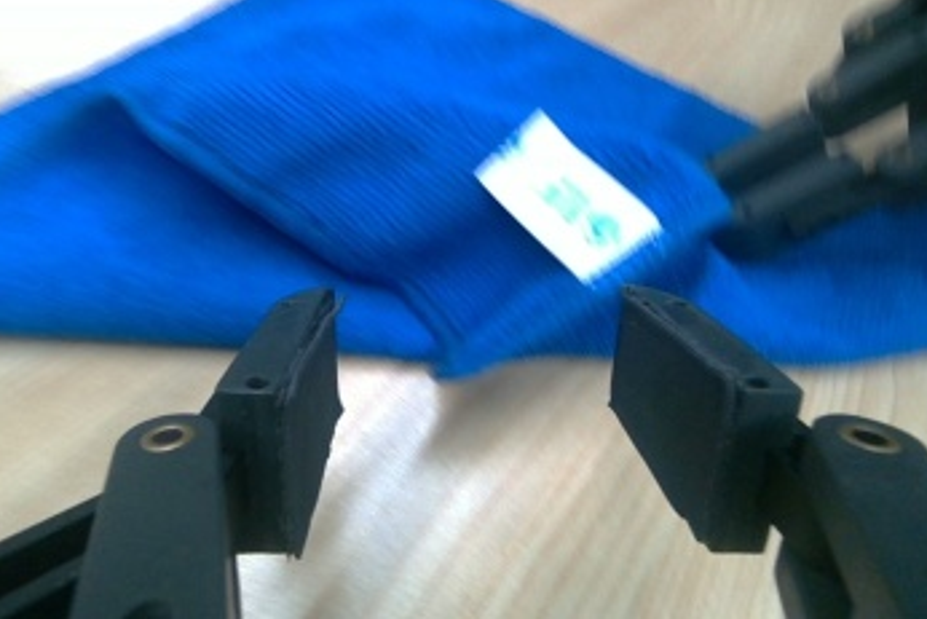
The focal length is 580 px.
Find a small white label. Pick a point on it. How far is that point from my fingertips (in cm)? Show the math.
Where the fingertips would meet: pixel (465, 336), depth ≈ 11.4 cm
Small white label: pixel (569, 194), depth ≈ 16.1 cm
Forward = object depth - fingertip depth = 16.1 - 11.4 = 4.7 cm
Right of the fingertips ≈ 3.3 cm
Down from the fingertips ≈ -3.6 cm
Straight-line distance = sqrt(forward^2 + right^2 + down^2) = sqrt(4.7^2 + 3.3^2 + (-3.6)^2) = 6.8 cm
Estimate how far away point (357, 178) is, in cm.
16.1
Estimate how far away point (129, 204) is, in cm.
16.4
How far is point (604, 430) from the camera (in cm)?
14.7
